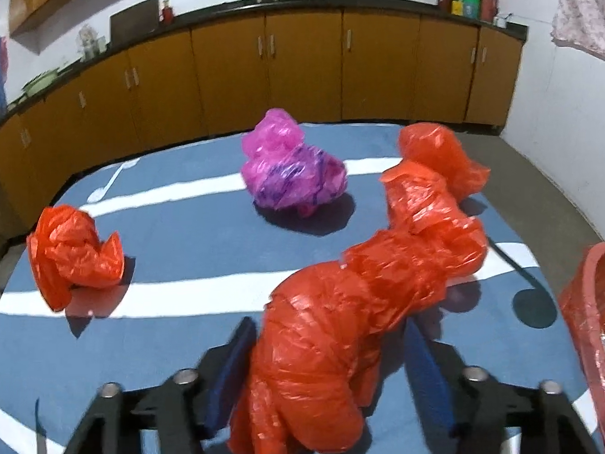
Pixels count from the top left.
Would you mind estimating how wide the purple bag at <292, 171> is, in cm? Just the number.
5.8
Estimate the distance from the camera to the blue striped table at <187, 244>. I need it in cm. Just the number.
19.4
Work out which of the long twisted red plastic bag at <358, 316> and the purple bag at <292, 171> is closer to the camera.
long twisted red plastic bag
